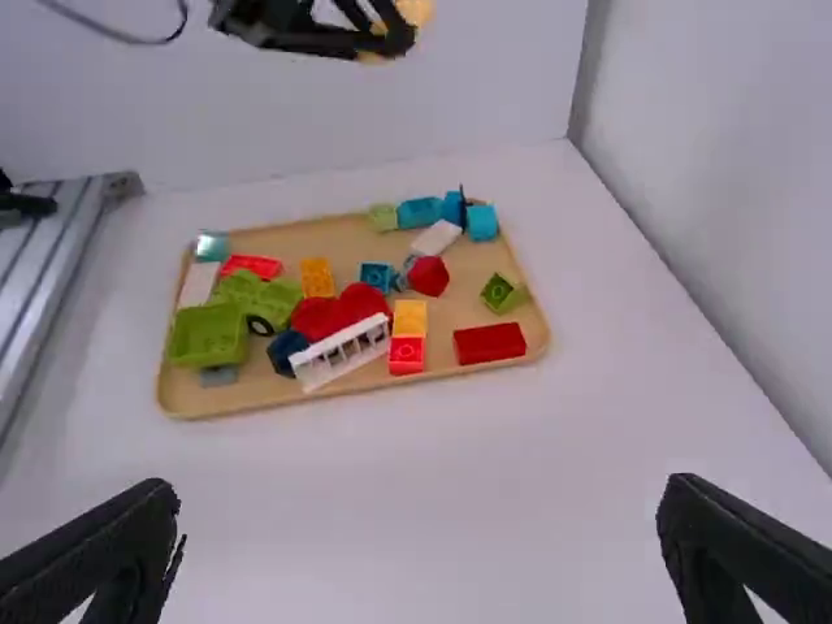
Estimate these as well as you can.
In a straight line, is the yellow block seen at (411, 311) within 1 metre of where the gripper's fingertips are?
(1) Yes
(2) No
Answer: 1
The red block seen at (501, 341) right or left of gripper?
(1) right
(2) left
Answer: 1
